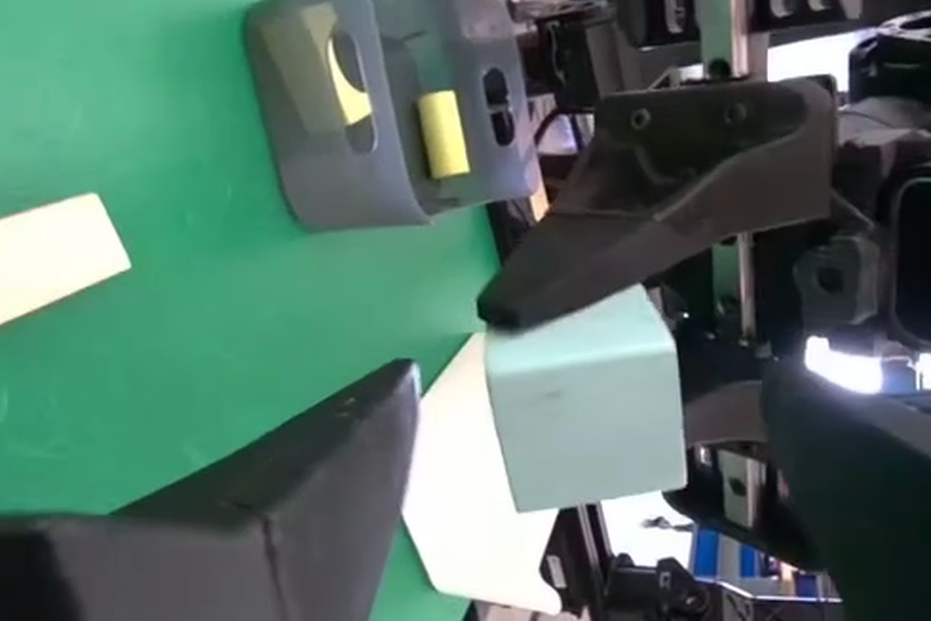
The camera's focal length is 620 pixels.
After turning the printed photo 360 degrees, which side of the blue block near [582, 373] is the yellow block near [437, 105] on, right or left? left
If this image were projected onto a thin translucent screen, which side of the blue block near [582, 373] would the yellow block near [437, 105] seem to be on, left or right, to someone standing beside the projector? left
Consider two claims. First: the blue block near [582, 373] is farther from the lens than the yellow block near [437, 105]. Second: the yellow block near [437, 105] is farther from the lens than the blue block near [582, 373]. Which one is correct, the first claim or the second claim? the second claim
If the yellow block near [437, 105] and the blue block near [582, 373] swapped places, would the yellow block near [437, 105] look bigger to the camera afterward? yes
